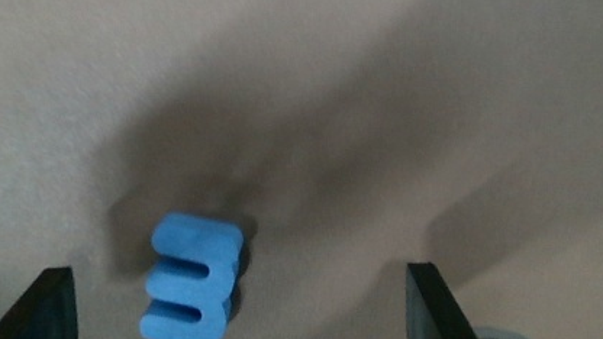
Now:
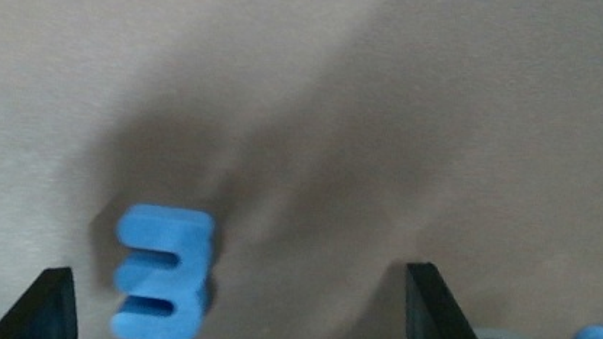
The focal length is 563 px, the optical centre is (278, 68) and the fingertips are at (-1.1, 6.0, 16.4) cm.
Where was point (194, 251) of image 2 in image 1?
[224, 263]
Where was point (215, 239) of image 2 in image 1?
[244, 252]
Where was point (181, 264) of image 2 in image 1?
[211, 275]
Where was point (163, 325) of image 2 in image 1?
[189, 330]
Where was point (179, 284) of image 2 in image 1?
[207, 293]
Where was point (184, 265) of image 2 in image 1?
[214, 276]
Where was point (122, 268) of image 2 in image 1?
[152, 273]
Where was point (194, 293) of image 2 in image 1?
[222, 302]
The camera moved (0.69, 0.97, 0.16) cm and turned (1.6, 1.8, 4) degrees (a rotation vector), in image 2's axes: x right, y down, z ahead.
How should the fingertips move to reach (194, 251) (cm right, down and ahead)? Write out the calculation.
Same point in image 1: (224, 263)
Lens distortion: small
Without the rotation = (224, 263) rotated by (-1.6, -1.8, -4) degrees = (220, 285)
Disparity in y = 285 - 251 = 34 px
Pixels from centre = 285 - 68 = 217 px
Depth = (focal length * move down - pixels from centre * move ahead) / disparity = (563 * 0.97 - 217 * 0.16) / 34 = (546.11 - 34.72) / 34 = 511.39 / 34 = 15.0 cm
Right of the camera = (x - centre x) * depth / focal length = (194 - 278) * 15.0 / 563 = -2.2 cm
Down from the camera = (y - centre y) * depth / focal length = (251 - 68) * 15.0 / 563 = 4.9 cm
Offset = (right, down, depth) - fingertips = (-2.2, 4.9, 15.0) - (-1.1, 6.0, 16.4) = (-1.1, -1.1, -1.4) cm
Would closing now pinch that exact spot? maybe
